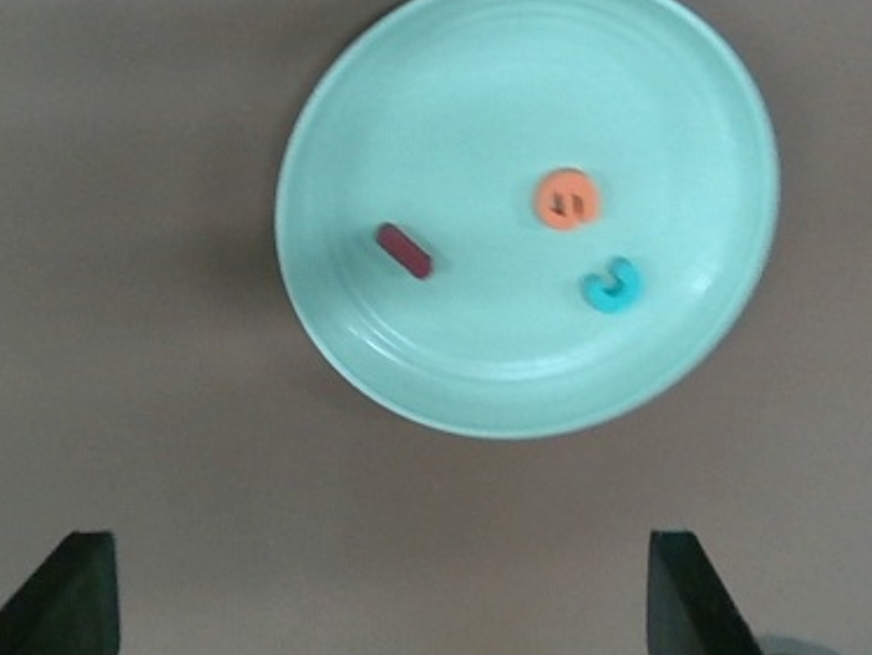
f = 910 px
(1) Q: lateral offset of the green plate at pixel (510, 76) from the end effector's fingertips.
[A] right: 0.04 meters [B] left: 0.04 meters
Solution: A
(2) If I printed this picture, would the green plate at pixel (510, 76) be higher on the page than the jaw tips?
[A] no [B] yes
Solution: B
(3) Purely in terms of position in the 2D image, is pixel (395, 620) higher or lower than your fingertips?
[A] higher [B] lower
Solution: B
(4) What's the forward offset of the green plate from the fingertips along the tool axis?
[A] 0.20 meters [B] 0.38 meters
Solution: A
